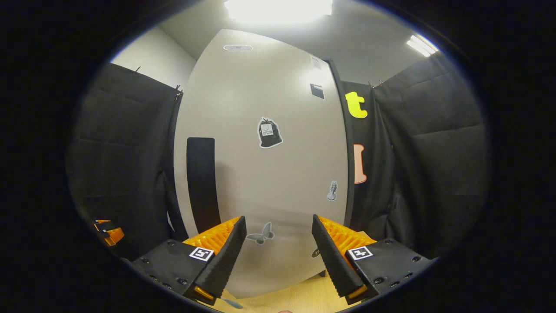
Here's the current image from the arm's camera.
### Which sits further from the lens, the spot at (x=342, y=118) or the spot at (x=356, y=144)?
the spot at (x=356, y=144)

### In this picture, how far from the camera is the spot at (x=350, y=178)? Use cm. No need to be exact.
The depth is 31 cm.

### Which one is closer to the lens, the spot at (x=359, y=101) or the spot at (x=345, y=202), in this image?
The spot at (x=345, y=202) is closer.

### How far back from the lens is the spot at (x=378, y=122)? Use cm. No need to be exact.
Its depth is about 88 cm.

